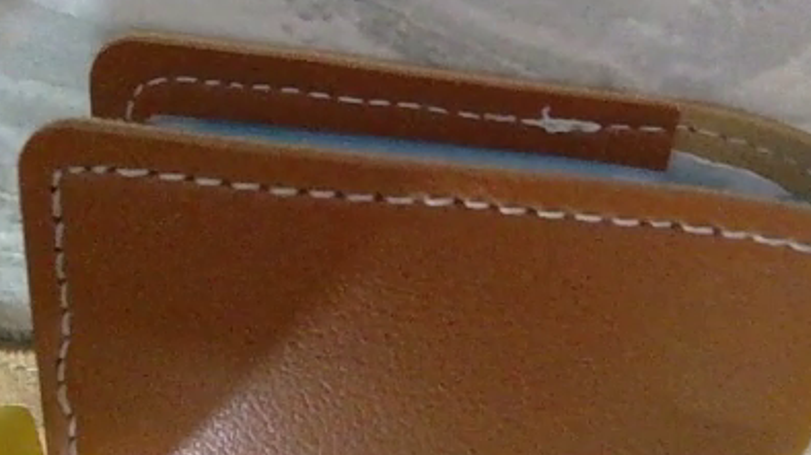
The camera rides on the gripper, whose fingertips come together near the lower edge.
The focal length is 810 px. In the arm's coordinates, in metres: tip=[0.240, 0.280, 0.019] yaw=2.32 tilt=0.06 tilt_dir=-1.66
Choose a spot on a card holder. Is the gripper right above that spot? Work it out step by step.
Card holder: pixel (451, 363)
Going straight down, the gripper lands at: (442, 441)
Gap right in the picture ≈ 0.001 m
Gap up in the picture ≈ 0.022 m
Picture right, in the arm's axes = (cos(yaw), sin(yaw)) = (cos(2.32), sin(2.32)) = (-0.681, 0.732)
Picture up, in the arm's axes = (-sin(yaw), cos(yaw)) = (-0.732, -0.681)
Move = gap right × picture right + gap up × picture up = 0.001 × (-0.681, 0.732) + 0.022 × (-0.732, -0.681) = (-0.017, -0.014) m
New position = tip + move = (0.240, 0.280) + (-0.017, -0.014) = (0.223, 0.266) m
Distance to move = √((-0.017)² + (-0.014)²) = 0.022 m
Lined up (within 0.02 m)? 0.022 ≥ 0.02, so no
